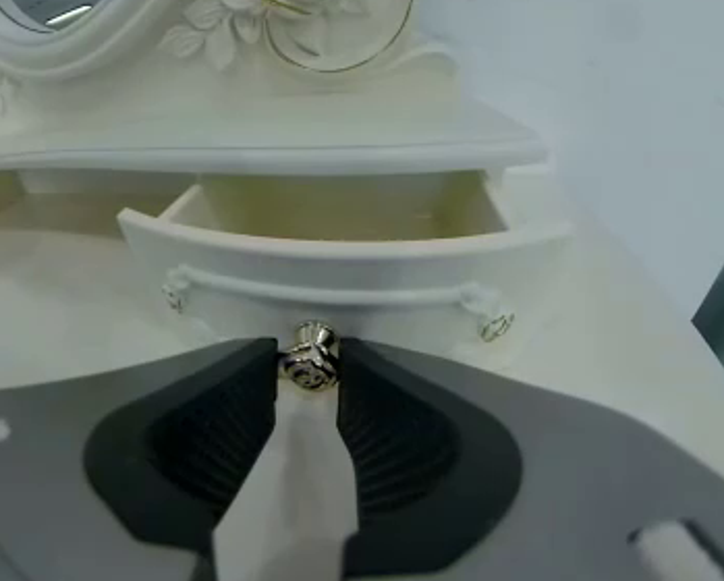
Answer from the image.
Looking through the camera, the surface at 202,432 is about seventy-six millimetres away.
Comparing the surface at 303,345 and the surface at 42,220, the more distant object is the surface at 42,220.
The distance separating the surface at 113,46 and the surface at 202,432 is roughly three hundred nine millimetres.
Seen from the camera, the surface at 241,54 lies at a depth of one hundred ninety millimetres.
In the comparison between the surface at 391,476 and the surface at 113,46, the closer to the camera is the surface at 391,476.
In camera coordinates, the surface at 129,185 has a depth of two hundred fifty-six millimetres.
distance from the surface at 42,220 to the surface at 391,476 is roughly three hundred eighty-eight millimetres
